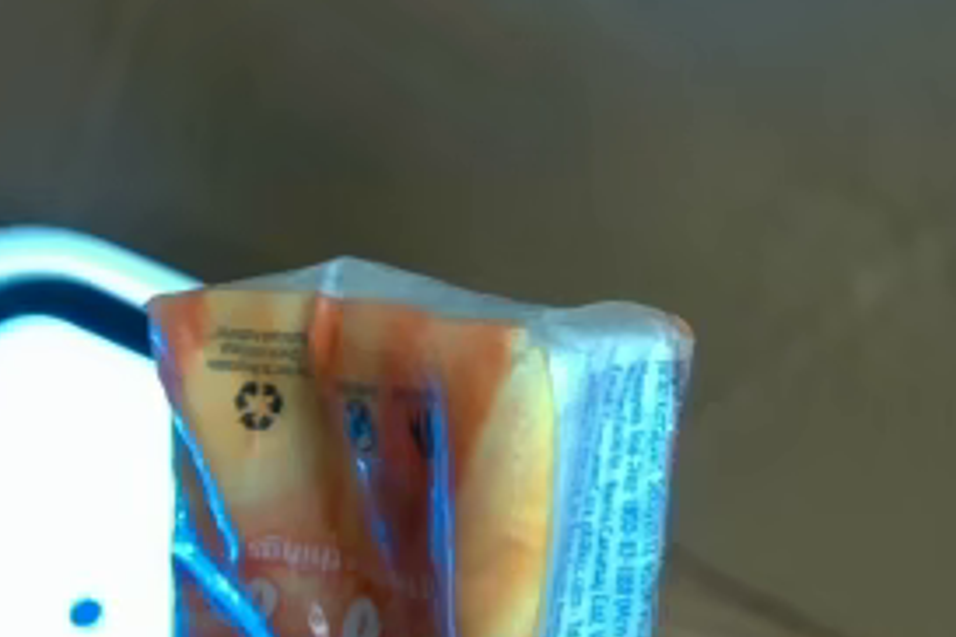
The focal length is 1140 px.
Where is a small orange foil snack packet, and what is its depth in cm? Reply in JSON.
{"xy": [421, 418], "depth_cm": 9.2}
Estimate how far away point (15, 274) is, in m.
0.16
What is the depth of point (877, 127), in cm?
19.3
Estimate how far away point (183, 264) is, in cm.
26.6
